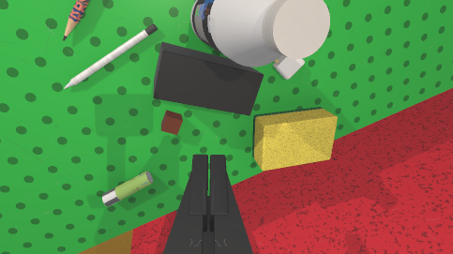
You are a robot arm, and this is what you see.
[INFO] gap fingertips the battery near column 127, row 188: 21.9 centimeters
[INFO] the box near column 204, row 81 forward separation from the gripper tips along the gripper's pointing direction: 10.5 centimeters
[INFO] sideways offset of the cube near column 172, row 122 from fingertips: Left: 4.7 centimeters
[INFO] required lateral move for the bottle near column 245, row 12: Right
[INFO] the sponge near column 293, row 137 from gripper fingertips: 20.6 centimeters
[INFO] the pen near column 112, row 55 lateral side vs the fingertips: Left
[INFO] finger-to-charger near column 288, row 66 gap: 20.8 centimeters
